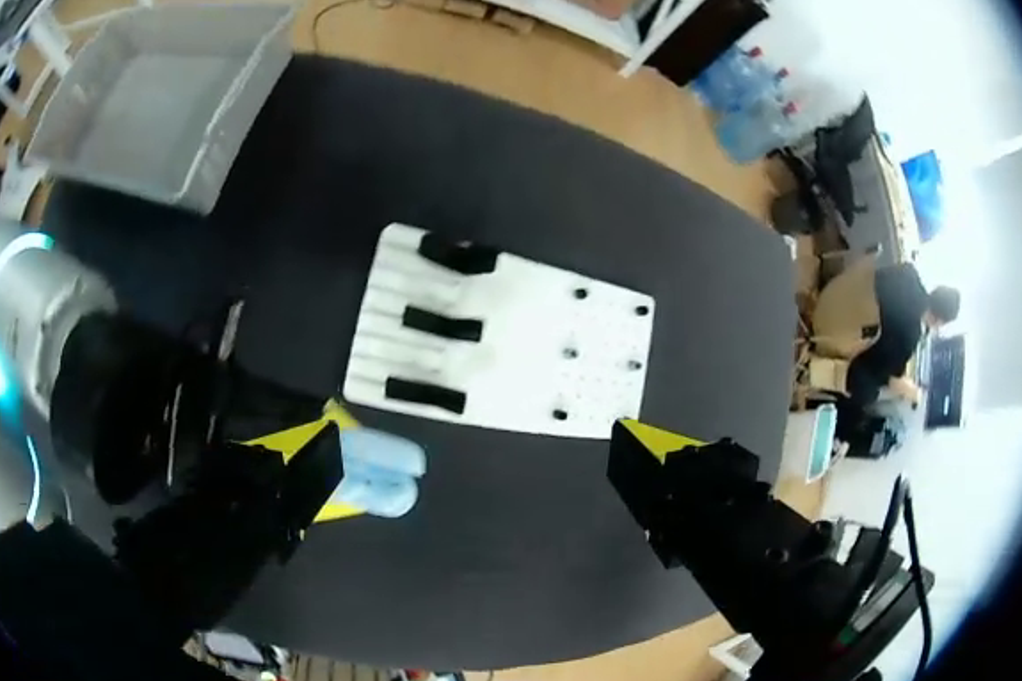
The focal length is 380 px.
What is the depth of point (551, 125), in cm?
40.7
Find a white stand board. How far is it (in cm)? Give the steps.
Pixel: (555, 367)
Edge pixels: (485, 425), (522, 258)
Apparent size = √((522 - 485)² + (425 - 258)²) = 171 px
Real size ≈ 16.0 cm
Distance from the camera = focal length · real size / apparent size = 380 · 16.0 / 171 = 35.6 cm
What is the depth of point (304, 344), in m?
0.303
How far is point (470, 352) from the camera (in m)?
0.333
